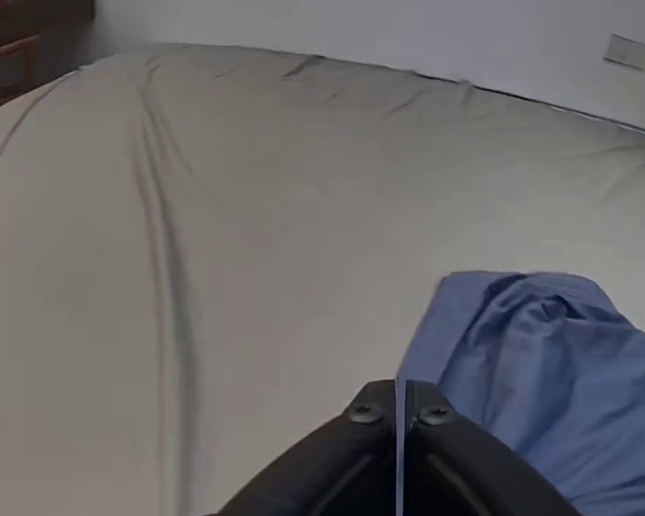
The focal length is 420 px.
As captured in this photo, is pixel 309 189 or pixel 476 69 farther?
pixel 476 69

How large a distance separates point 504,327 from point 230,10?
1358mm

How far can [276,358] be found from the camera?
380 mm

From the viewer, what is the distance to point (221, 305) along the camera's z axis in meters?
0.426

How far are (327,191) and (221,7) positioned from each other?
1.059 meters

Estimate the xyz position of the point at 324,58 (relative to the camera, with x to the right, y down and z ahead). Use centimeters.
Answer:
(-1.0, -65.5, 129.5)

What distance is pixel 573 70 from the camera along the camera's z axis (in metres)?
1.132

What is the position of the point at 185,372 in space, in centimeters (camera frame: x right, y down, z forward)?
(-12.1, 10.1, 35.5)

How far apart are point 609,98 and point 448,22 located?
63.9 cm

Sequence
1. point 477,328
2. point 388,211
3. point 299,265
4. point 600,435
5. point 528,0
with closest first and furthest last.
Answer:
point 600,435 < point 477,328 < point 299,265 < point 388,211 < point 528,0

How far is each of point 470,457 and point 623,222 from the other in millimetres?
740

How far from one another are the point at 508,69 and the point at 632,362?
1145 millimetres

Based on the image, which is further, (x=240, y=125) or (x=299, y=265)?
(x=240, y=125)

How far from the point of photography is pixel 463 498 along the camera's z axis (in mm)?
67

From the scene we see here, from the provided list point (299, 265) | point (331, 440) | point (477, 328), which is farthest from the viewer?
point (299, 265)

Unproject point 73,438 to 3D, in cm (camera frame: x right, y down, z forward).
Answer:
(-20.3, 14.8, 28.9)

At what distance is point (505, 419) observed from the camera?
1.073 feet

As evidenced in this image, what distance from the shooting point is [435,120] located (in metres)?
0.924

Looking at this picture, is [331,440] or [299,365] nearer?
[331,440]

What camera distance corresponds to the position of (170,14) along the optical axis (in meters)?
1.314

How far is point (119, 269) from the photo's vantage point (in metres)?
0.445

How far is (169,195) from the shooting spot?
578mm

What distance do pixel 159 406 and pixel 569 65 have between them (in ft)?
4.757
